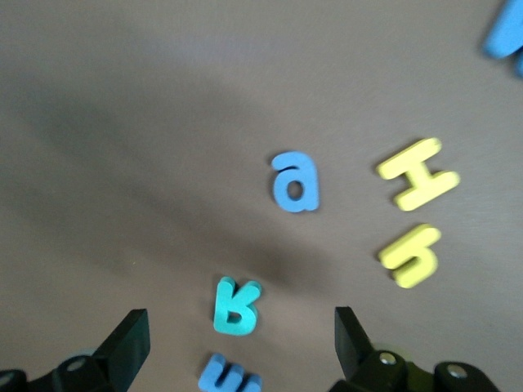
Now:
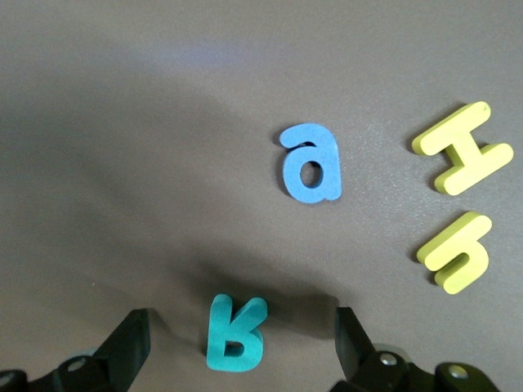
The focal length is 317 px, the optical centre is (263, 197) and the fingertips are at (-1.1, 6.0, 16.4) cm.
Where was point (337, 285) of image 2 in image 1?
[315, 275]
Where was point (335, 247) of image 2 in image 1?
[314, 246]
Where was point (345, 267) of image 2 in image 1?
[322, 262]
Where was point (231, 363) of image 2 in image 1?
[232, 328]
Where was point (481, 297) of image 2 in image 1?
[430, 292]
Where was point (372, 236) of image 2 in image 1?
[343, 239]
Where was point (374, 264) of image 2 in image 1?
[345, 261]
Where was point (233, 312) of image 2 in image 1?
[234, 290]
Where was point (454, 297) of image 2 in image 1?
[408, 291]
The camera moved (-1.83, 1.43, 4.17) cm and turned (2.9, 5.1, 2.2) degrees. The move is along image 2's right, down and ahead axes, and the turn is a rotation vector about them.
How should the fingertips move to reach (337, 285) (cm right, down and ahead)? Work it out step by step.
In image 1: (315, 275)
Lens distortion: small
With the camera's turn undone = (315, 275) rotated by (-2.9, -5.1, -2.2) degrees = (290, 290)
Parallax in x = 290 - 337 = -47 px
Pixels from centre = 290 - 263 = 27 px
Depth = (focal length * move right - pixels from centre * move ahead) / parallax = (317 * (-1.83) - 27 * 4.17) / (-47) = (-580.11 - 112.59) / (-47) = -692.7 / (-47) = 14.7 cm
Right of the camera = (x - centre x) * depth / focal length = (337 - 263) * 14.7 / 317 = 3.4 cm
Down from the camera = (y - centre y) * depth / focal length = (285 - 197) * 14.7 / 317 = 4.1 cm
From the fingertips = (right, down, depth) - fingertips = (3.4, 4.1, 14.7) - (-1.1, 6.0, 16.4) = (4.5, -1.9, -1.7) cm
If I closed now, would that point be between the fingertips? no
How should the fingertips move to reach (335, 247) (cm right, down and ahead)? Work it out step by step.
In image 1: (314, 246)
Lens distortion: small
With the camera's turn undone = (314, 246) rotated by (-2.9, -5.1, -2.2) degrees = (288, 261)
Parallax in x = 288 - 335 = -47 px
Pixels from centre = 288 - 263 = 25 px
Depth = (focal length * move right - pixels from centre * move ahead) / parallax = (317 * (-1.83) - 25 * 4.17) / (-47) = (-580.11 - 104.25) / (-47) = -684.36 / (-47) = 14.6 cm
Right of the camera = (x - centre x) * depth / focal length = (335 - 263) * 14.6 / 317 = 3.3 cm
Down from the camera = (y - centre y) * depth / focal length = (247 - 197) * 14.6 / 317 = 2.3 cm
From the fingertips = (right, down, depth) - fingertips = (3.3, 2.3, 14.6) - (-1.1, 6.0, 16.4) = (4.4, -3.7, -1.8) cm
If I closed now, would that point be between the fingertips? no
